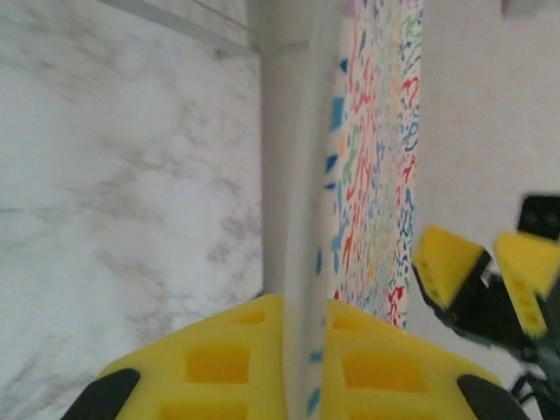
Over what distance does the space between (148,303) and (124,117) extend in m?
0.188

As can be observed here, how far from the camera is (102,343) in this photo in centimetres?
41.9

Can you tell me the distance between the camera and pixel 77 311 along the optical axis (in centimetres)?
38.8

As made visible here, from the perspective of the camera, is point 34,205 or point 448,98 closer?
point 34,205

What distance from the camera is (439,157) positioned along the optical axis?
2.289ft

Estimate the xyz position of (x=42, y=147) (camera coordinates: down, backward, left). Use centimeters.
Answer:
(-4.6, -34.1, 17.5)

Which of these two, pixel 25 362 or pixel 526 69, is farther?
pixel 526 69

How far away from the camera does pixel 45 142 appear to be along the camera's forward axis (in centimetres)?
34.5

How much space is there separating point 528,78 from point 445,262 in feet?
1.436

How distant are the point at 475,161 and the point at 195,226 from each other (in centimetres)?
42.2

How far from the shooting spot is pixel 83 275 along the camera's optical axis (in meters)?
0.391

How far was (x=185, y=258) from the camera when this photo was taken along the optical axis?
0.541m

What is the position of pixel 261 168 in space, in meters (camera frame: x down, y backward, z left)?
(-0.067, -0.737, 0.030)

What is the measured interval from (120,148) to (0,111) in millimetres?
122

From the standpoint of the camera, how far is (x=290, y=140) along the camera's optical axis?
76.8cm

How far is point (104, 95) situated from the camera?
15.71 inches

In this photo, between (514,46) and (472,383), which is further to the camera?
(514,46)
